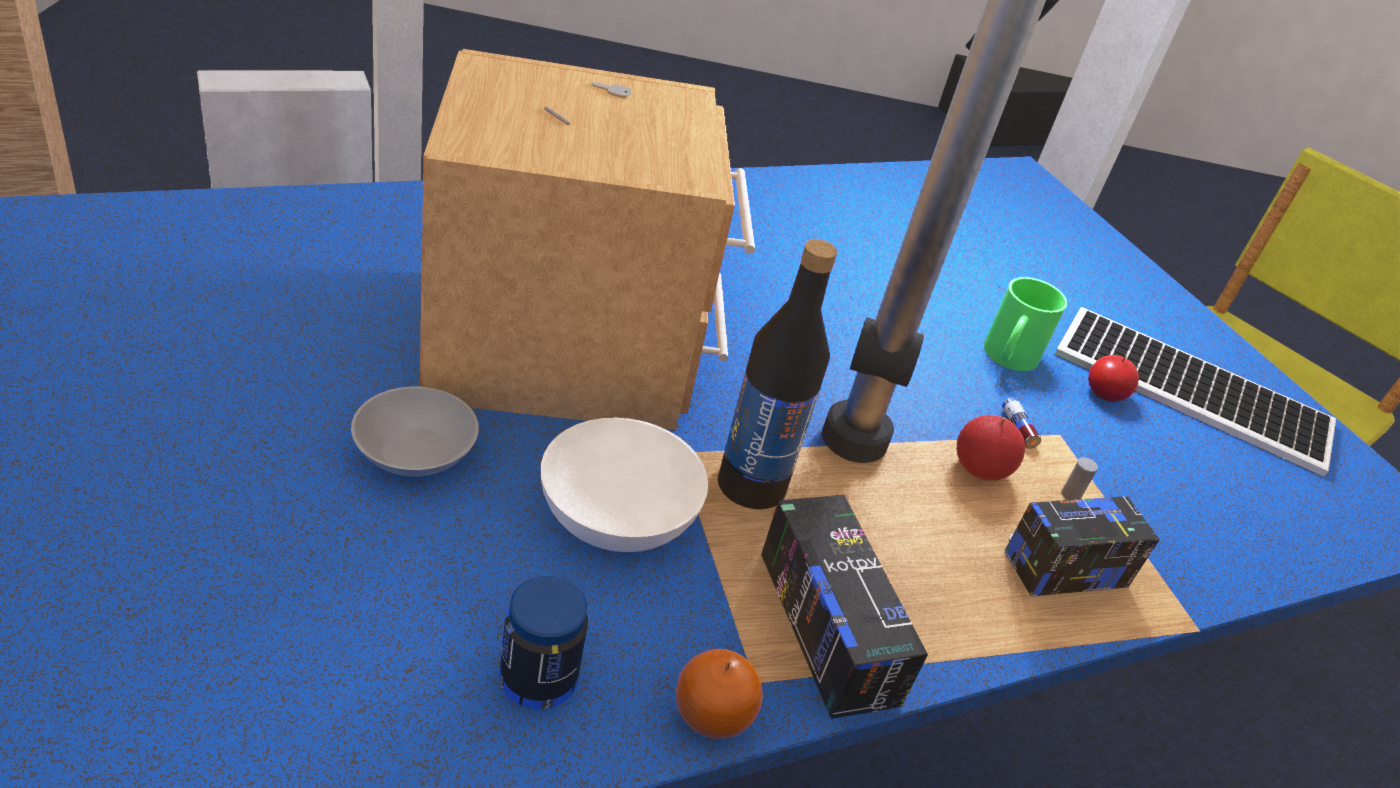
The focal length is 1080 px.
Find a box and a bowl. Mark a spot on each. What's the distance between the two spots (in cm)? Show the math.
Box: pixel (841, 606), depth ~ 94.7 cm
Bowl: pixel (623, 483), depth ~ 112.1 cm
Offset in the image plane ~ 22.4 cm
Depth offset = 112.1 - 94.7 = 17.4 cm
Total distance = sqrt(offset in the image plane**2 + depth offset**2) = sqrt(22.4**2 + 17.4**2) = 28.4 cm
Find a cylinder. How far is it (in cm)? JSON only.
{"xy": [1079, 479], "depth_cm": 121.3}
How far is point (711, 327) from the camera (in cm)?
137.0
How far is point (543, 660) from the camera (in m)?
0.86
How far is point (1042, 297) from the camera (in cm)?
142.3
